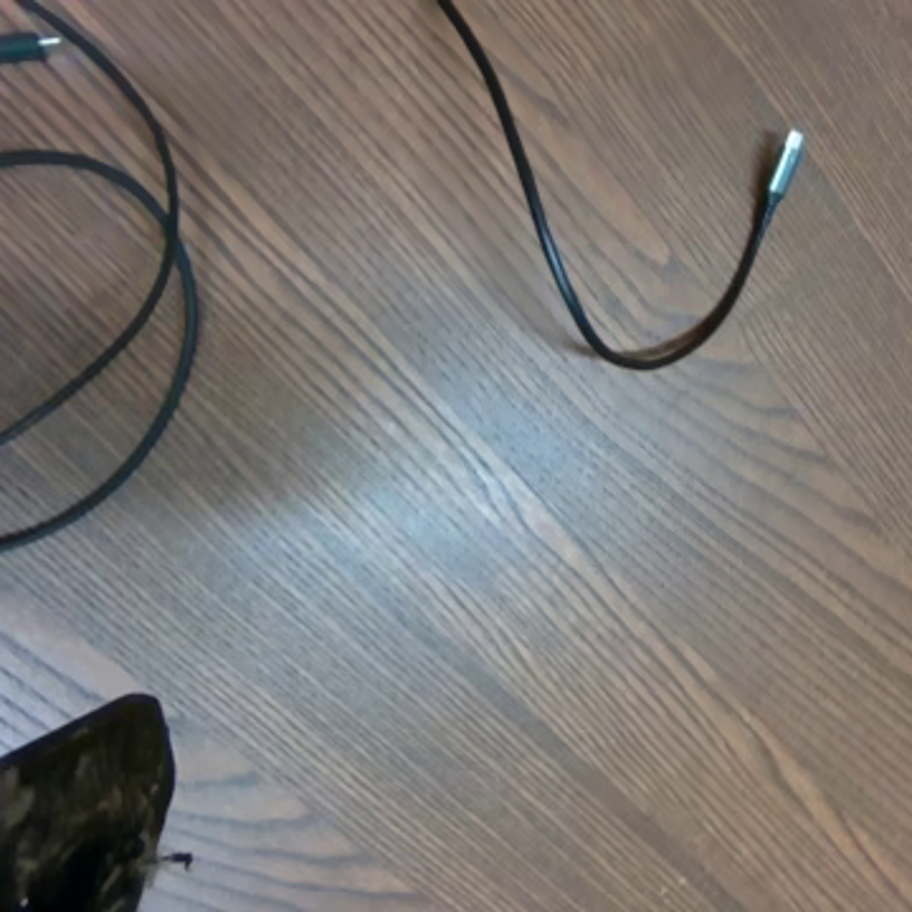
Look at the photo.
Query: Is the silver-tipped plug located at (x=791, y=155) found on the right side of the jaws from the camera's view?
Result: yes
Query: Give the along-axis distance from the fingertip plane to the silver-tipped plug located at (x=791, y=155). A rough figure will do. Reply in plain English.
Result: The gripper's remaining advance to be level with the silver-tipped plug located at (x=791, y=155) is 33 centimeters.
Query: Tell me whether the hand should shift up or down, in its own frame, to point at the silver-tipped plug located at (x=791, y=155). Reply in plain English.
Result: In the gripper's own frame, pointing straight at the silver-tipped plug located at (x=791, y=155) requires the gripper to move up.
